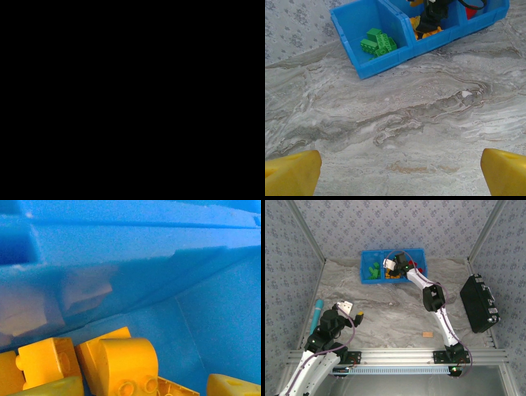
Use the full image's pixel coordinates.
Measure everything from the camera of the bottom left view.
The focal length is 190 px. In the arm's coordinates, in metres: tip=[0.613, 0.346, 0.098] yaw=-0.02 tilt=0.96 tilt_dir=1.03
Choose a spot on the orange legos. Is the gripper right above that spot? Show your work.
Orange legos: pixel (43, 361)
Where the gripper would land: (140, 384)
Offset right in the picture: about -0.044 m
Offset up in the picture: about 0.012 m
Picture right, in the arm's axes = (cos(yaw), sin(yaw)) = (cos(-0.02), sin(-0.02)) = (1.000, -0.020)
Picture up, in the arm's axes = (-sin(yaw), cos(yaw)) = (0.020, 1.000)
Move = offset right * picture right + offset up * picture up = -0.044 * (1.000, -0.020) + 0.012 * (0.020, 1.000) = (-0.044, 0.013) m
New position = tip + move = (0.613, 0.346) + (-0.044, 0.013) = (0.569, 0.359) m
Distance to move = sqrt((-0.044)^2 + 0.013^2) = 0.046 m
Lined up (within 0.02 m)? 0.046 >= 0.02, so no
